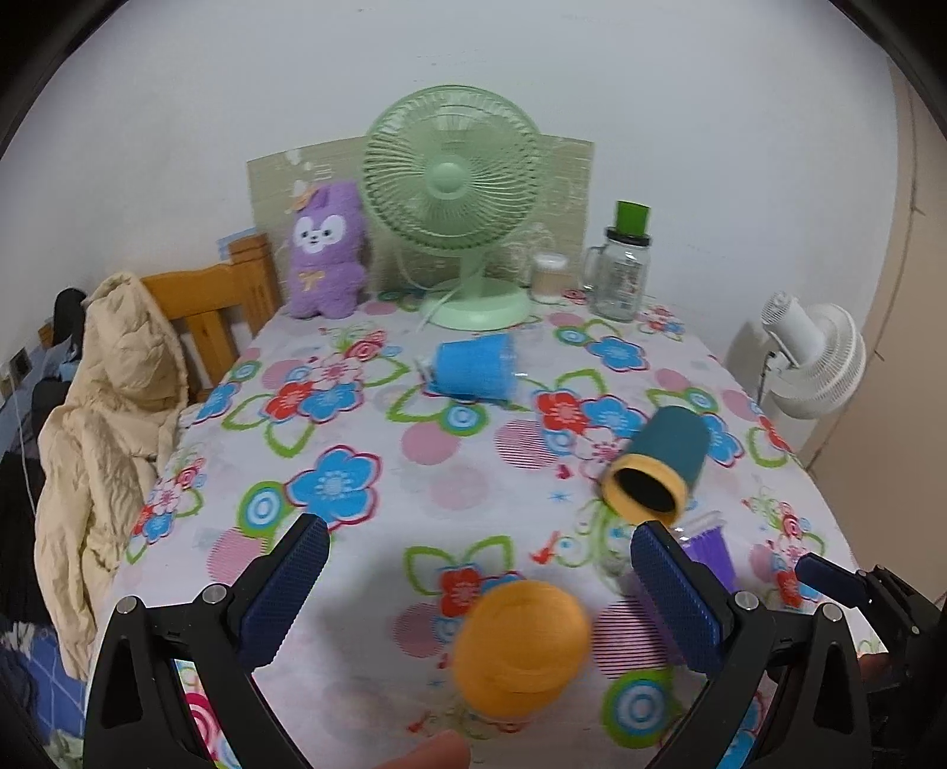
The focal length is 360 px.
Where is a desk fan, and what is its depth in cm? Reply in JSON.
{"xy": [451, 156], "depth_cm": 31.5}
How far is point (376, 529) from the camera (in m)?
0.26
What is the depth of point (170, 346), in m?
0.56
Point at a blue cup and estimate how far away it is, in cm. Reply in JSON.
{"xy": [472, 370], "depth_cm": 34.2}
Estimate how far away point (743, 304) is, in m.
0.67
